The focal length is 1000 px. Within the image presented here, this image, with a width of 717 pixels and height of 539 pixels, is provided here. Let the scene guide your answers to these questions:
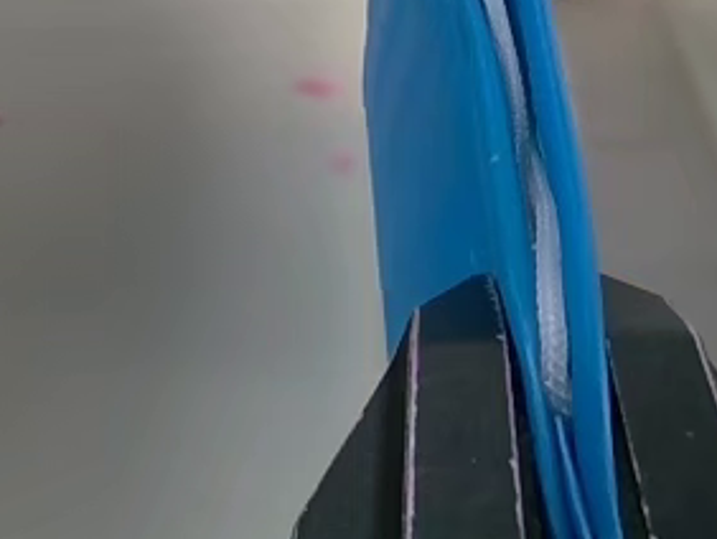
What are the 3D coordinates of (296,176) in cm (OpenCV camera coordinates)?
(-1.4, -2.1, 22.7)

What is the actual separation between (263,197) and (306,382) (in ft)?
0.18

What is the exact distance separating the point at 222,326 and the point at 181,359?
0.035 ft

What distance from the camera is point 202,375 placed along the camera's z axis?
184mm

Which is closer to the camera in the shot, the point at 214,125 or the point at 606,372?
the point at 606,372

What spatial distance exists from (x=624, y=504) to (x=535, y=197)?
0.098ft

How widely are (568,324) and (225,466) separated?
0.11m

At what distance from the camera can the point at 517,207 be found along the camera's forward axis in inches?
3.26

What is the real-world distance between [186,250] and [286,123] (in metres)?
0.05

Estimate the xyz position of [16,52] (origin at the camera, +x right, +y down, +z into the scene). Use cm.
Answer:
(-8.8, -5.6, 26.1)

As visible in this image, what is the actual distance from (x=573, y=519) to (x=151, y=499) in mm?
114

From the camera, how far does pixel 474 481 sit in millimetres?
63

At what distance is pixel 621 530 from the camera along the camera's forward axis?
6.2 cm

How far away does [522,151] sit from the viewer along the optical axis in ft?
0.29

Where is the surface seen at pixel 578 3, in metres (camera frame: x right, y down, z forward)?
(0.061, -0.074, 0.270)

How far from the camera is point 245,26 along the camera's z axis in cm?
27.0

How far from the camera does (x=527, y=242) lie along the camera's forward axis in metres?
0.08

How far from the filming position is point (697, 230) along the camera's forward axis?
0.698ft

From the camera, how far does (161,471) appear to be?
0.554ft
